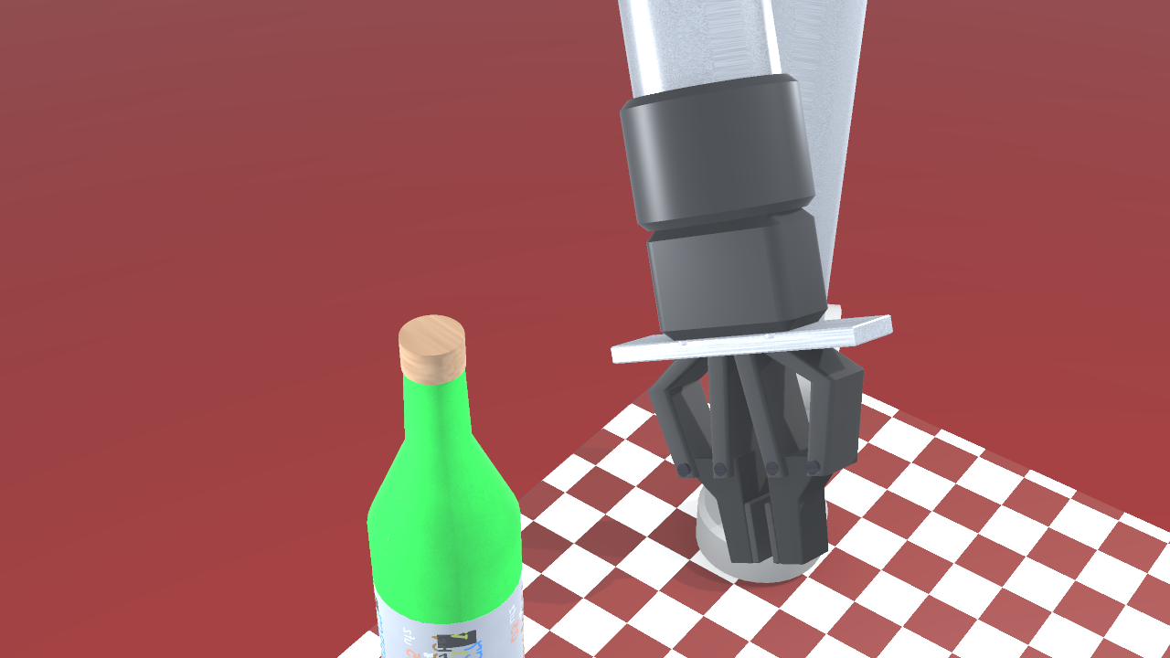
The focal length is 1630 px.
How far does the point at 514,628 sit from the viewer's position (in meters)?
0.832

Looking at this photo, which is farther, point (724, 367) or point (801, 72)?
point (801, 72)

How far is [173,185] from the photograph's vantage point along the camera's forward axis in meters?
2.894

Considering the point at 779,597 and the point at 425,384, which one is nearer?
the point at 425,384

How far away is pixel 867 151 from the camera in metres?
2.994

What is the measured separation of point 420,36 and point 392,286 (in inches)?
34.12

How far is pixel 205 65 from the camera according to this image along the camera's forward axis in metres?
3.239

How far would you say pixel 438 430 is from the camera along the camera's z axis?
0.752 metres

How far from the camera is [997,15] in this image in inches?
134.87

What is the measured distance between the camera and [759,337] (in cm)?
51.5

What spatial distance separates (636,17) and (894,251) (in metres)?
2.287

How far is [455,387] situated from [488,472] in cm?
6.1

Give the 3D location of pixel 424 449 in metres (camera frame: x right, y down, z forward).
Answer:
(-0.075, 0.056, 0.759)

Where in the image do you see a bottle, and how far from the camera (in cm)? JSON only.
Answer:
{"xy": [444, 518], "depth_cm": 77.0}

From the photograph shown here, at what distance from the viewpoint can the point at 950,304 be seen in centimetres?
262.5

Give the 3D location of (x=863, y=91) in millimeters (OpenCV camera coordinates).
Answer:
(542, -462, 3167)

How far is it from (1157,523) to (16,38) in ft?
7.847

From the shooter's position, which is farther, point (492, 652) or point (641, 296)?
point (641, 296)
